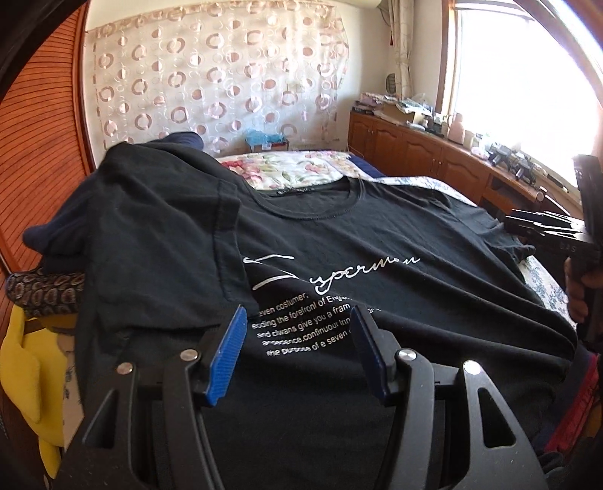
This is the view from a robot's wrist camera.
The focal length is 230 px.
what's the real distance the wooden cabinet at (422, 151) to the point at (385, 222)
1.4 meters
Answer this for the image: the point at (472, 196) closer to the camera than the circle-patterned curtain at (219, 75)?
yes
Tell me if the black T-shirt at (339, 241) is farther away than the point at (321, 143).
no
